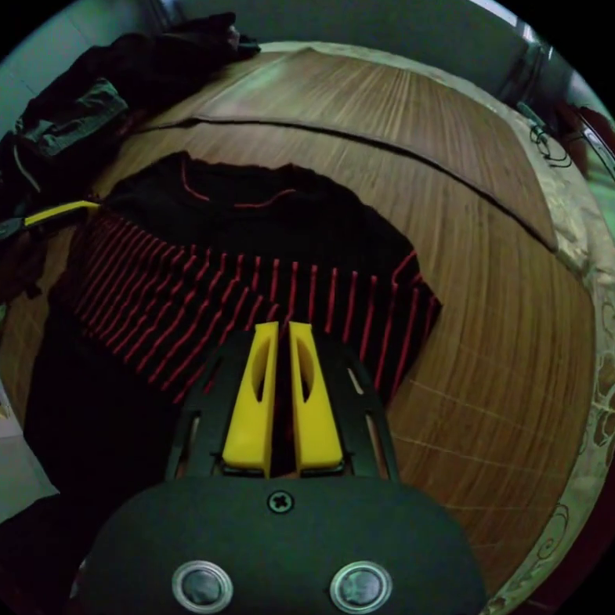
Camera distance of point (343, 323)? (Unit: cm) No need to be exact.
19

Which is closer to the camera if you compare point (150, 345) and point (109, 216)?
point (150, 345)

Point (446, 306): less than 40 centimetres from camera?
Yes

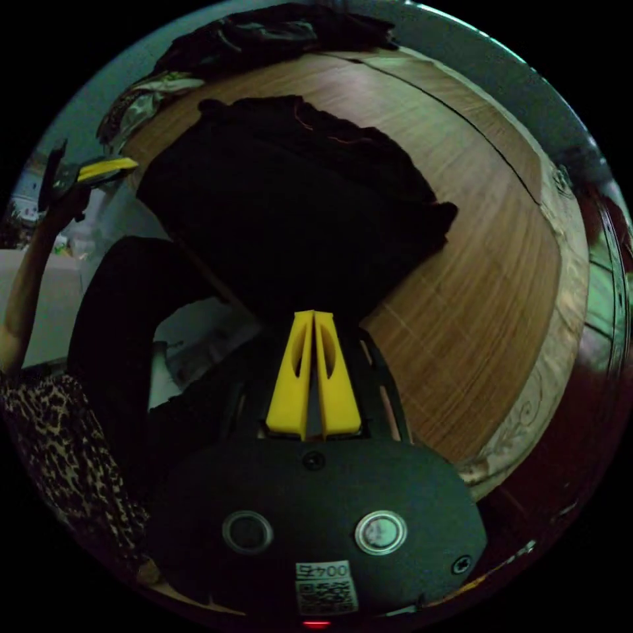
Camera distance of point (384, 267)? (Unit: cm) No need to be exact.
22

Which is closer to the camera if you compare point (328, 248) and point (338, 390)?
point (338, 390)

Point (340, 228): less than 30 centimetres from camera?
Yes

